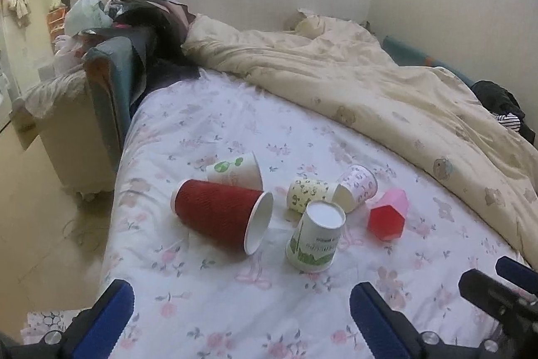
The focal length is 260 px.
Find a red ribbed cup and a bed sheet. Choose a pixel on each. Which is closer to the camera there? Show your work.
Red ribbed cup: at (233, 215), depth ≈ 30.4 cm
Bed sheet: at (252, 354), depth ≈ 24.3 cm
Depths: 24.3 < 30.4
Closer: bed sheet
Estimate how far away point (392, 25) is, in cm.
113.8
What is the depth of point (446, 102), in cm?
61.3
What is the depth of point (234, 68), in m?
0.825
